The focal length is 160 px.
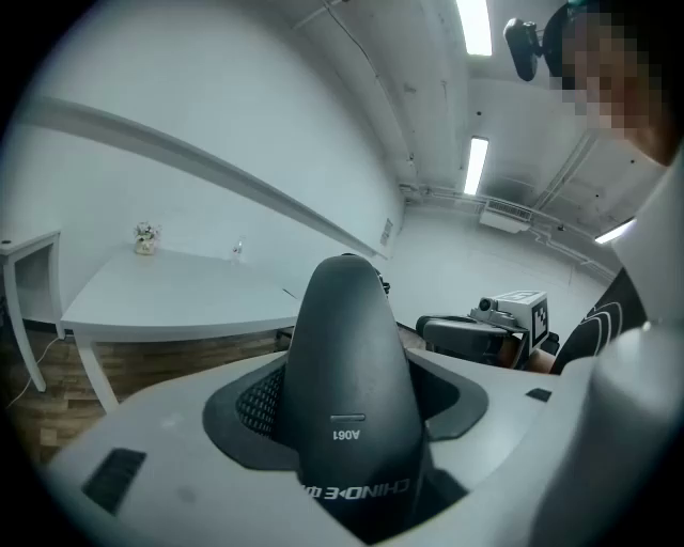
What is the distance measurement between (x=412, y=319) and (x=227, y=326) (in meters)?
3.682

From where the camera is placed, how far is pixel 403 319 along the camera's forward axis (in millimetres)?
3543

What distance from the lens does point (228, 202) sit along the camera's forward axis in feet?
3.424

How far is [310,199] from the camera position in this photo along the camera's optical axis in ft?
5.012

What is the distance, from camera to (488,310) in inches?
6.61

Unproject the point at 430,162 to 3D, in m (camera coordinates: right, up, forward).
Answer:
(1.478, 1.897, 2.257)

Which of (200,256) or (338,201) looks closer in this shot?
(200,256)

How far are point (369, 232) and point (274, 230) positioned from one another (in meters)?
1.668

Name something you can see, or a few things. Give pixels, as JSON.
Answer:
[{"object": "grey table", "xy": [181, 294]}]

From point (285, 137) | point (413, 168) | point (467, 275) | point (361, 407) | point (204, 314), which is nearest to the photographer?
point (361, 407)

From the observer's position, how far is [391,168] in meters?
2.625

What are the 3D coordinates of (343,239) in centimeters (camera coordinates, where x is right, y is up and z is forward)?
(-0.5, 51.1, 242.5)

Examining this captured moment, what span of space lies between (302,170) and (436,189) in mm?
2633

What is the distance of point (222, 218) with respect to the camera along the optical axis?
105.6 centimetres

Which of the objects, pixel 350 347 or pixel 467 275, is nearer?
pixel 350 347

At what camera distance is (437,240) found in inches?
132.34

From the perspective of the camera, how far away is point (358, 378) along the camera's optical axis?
0.246ft

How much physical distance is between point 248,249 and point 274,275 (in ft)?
1.344
